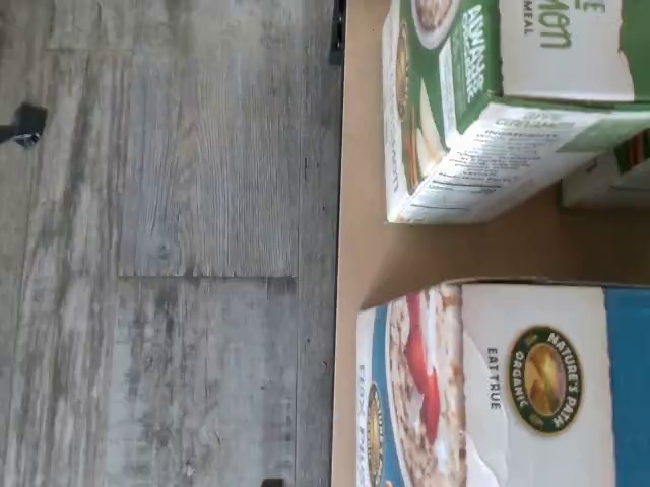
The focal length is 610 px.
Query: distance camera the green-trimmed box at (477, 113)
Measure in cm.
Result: Its depth is about 19.9 centimeters.
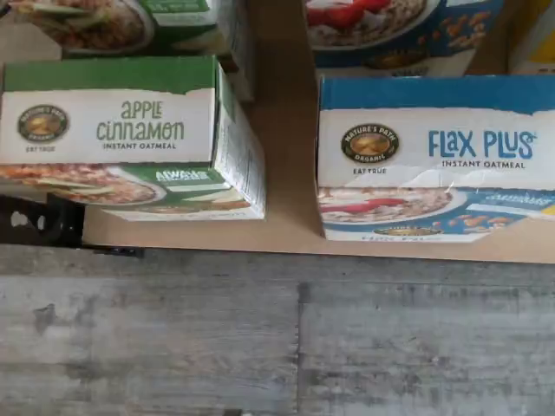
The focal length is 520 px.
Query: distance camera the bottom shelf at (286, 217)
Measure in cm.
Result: Its depth is about 47.5 centimeters.
